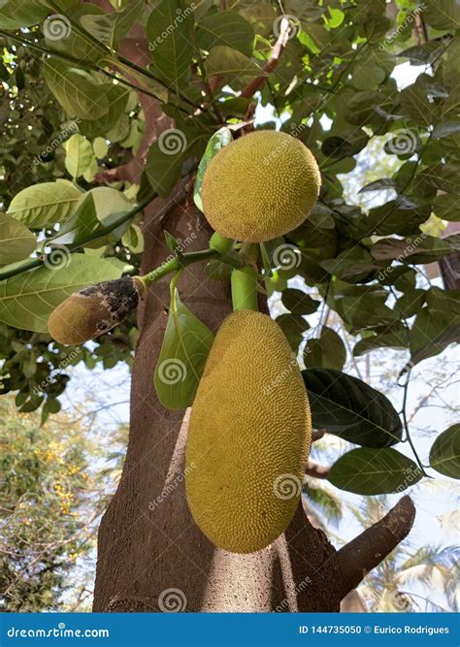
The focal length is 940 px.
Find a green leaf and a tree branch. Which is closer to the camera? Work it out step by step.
Green leaf: pixel (181, 356), depth: about 108.8 cm
Tree branch: pixel (375, 544), depth: about 140.3 cm
Comparison: 108.8 < 140.3
Closer to the camera: green leaf
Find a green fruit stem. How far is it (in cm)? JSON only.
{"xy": [190, 260], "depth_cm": 99.9}
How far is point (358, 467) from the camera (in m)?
1.35
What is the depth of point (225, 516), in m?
0.93
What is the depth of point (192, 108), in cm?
139.4
